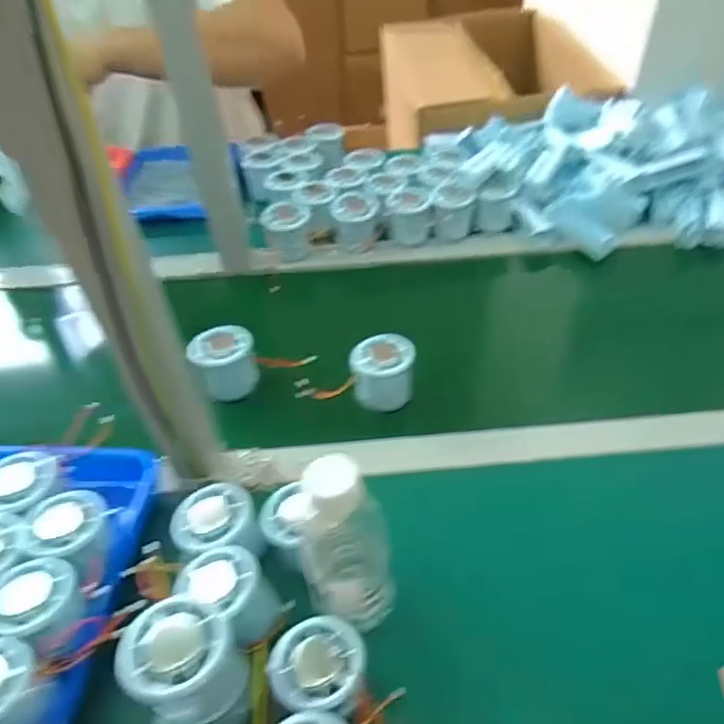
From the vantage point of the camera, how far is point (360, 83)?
236.1 cm

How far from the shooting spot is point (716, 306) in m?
0.858

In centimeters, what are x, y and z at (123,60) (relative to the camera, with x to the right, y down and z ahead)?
(-28.5, -36.0, 74.9)

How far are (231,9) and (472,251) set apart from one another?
0.453 metres

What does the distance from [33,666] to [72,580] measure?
0.058 meters

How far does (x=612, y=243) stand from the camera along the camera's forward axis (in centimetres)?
77.7

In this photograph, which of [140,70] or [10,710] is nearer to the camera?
[10,710]

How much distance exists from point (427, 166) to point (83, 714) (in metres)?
0.753

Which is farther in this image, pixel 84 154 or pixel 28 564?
pixel 28 564

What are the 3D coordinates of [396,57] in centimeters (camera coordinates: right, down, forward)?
(8.1, -68.6, 137.1)

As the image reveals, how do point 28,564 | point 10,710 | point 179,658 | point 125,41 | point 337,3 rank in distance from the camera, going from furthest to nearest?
point 337,3
point 125,41
point 28,564
point 10,710
point 179,658

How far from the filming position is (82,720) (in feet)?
1.246

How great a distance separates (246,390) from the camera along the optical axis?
0.614 m

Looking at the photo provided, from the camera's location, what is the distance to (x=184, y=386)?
0.476 m

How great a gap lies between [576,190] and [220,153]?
1.593 feet

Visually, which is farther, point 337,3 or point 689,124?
point 337,3

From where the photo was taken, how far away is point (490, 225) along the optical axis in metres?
0.829

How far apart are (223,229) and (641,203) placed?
0.581 meters

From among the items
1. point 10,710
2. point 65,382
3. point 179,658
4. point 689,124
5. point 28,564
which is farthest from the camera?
point 65,382

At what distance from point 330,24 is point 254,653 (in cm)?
256.4

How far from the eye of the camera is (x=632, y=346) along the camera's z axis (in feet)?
3.149

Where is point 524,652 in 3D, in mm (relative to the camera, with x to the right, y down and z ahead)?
(158, 282, 538)

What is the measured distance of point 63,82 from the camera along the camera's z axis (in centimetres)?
31.1
